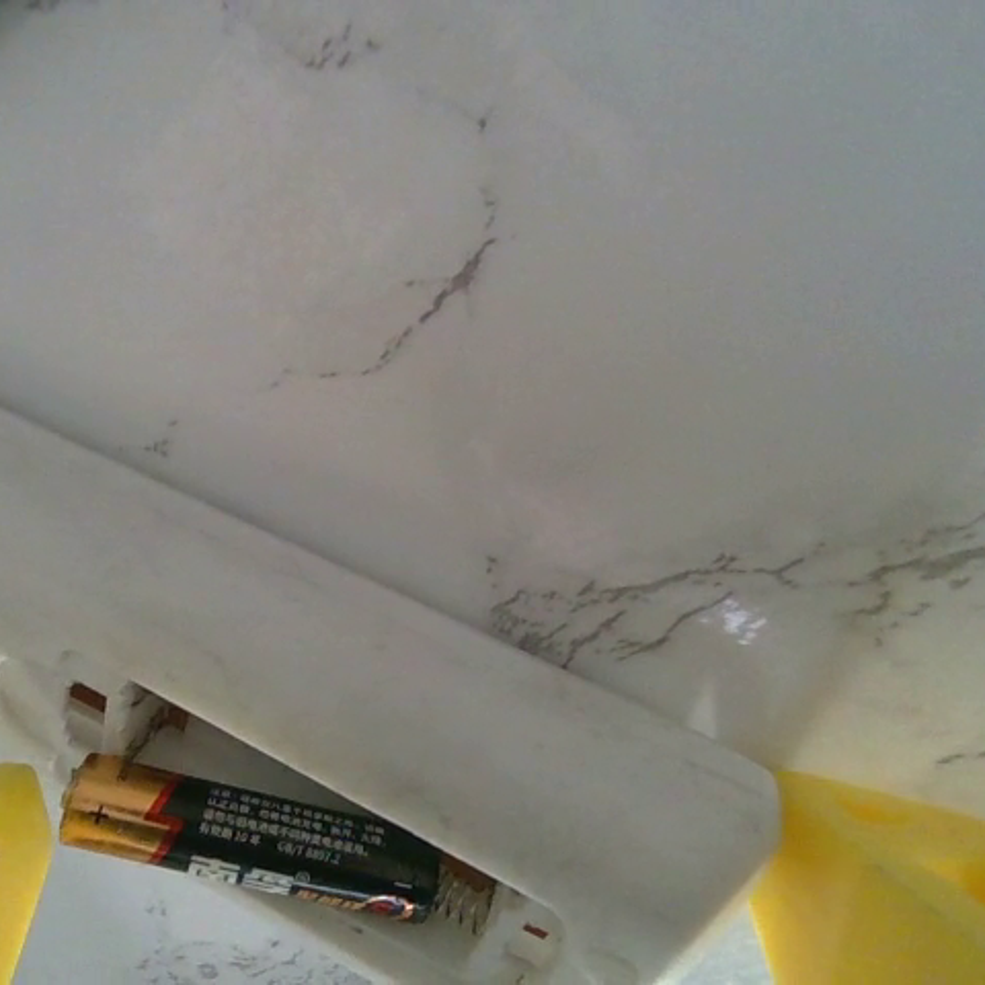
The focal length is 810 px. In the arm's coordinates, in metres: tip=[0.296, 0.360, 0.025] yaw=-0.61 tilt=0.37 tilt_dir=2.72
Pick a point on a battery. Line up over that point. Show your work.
Battery: pixel (193, 825)
Going straight down, the gripper lands at: (392, 810)
Error right in the image ≈ -0.020 m
Error up in the image ≈ 0.002 m
Image right, in the arm's axes = (cos(yaw), sin(yaw)) = (cos(-0.61), sin(-0.61)) = (0.820, -0.573)
Image up, in the arm's axes = (-sin(yaw), cos(yaw)) = (0.573, 0.820)
Move = error right × image right + error up × image up = -0.020 × (0.820, -0.573) + 0.002 × (0.573, 0.820) = (-0.015, 0.013) m
Target = tip + move = (0.296, 0.360) + (-0.015, 0.013) = (0.281, 0.373) m
Length of the move = √((-0.015)² + 0.013²) = 0.01985 m
Lined up before the move (within 0.02 m)? 0.01985 < 0.02, so yes
